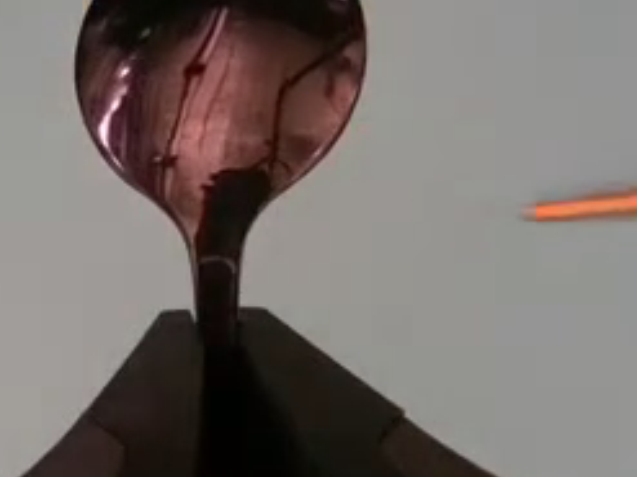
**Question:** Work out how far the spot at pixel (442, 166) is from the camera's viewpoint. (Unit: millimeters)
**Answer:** 312 millimetres

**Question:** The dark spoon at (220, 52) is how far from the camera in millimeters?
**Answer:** 106 millimetres

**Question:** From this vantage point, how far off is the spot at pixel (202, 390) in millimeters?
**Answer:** 82 millimetres

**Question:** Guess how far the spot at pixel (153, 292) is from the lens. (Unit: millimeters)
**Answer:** 285 millimetres

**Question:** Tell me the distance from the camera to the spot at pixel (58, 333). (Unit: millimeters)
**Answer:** 276 millimetres

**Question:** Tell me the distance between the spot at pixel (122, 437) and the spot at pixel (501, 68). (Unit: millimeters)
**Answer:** 283 millimetres

